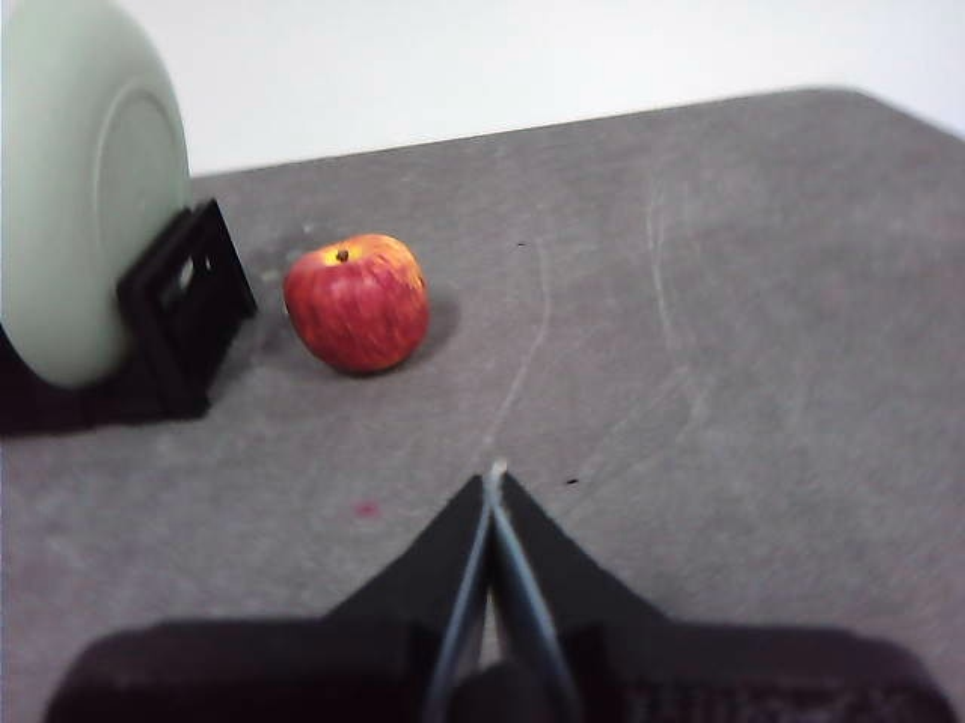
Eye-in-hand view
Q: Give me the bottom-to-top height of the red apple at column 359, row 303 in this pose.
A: approximately 6.5 centimeters
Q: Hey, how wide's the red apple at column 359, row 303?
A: approximately 7.1 centimeters
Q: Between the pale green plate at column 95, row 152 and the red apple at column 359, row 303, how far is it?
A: approximately 13.1 centimeters
